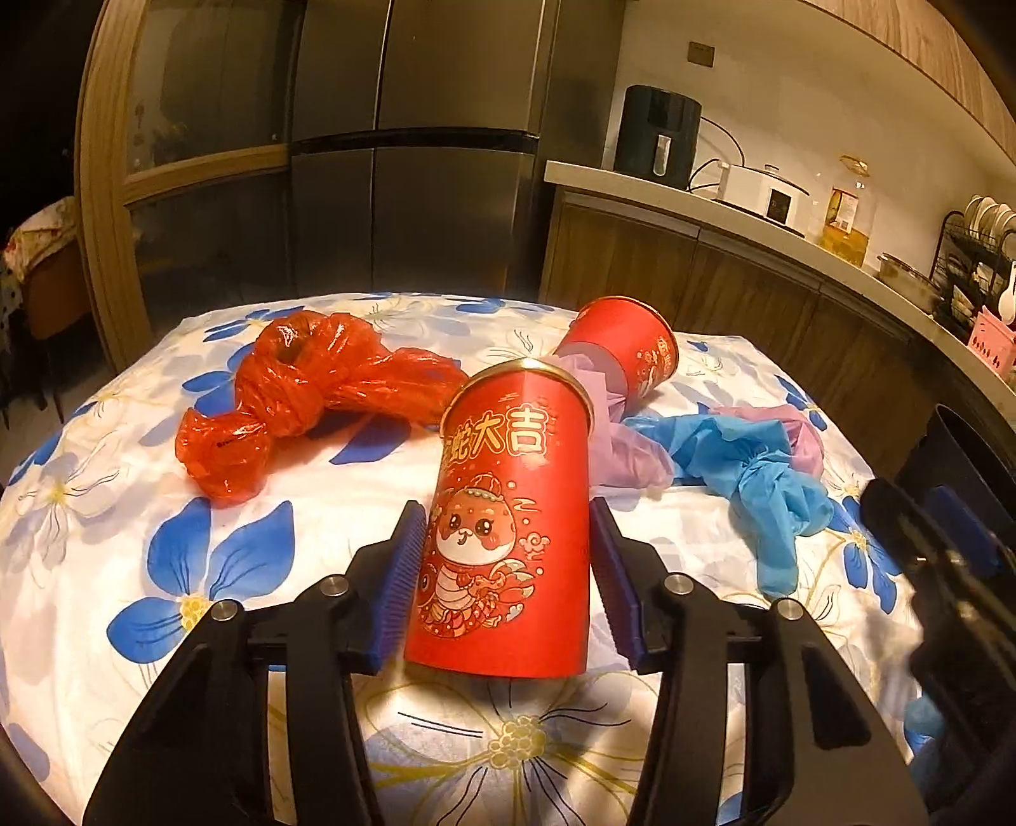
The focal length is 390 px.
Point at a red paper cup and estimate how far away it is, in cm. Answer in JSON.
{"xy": [502, 586], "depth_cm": 8.4}
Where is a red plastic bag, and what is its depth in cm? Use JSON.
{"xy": [308, 363], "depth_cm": 15.8}
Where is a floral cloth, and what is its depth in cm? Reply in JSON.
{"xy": [456, 738], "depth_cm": 9.1}
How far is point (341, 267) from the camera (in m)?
0.905
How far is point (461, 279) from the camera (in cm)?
79.7
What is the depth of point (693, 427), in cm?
19.1
